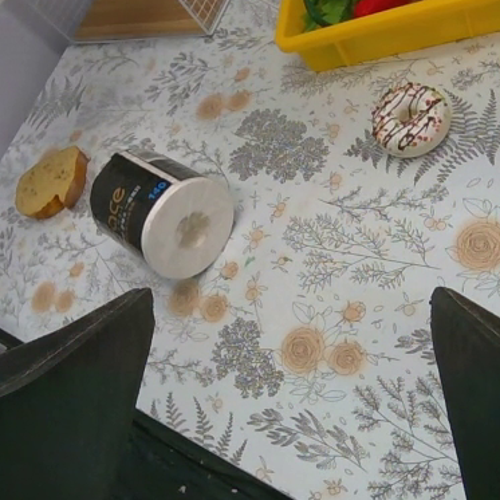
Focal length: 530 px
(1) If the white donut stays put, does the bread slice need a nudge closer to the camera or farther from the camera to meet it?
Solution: closer
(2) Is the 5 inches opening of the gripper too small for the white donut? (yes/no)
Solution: no
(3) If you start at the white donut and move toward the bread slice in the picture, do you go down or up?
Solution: down
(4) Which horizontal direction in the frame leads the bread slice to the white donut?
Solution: right
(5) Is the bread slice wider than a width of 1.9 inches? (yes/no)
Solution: yes
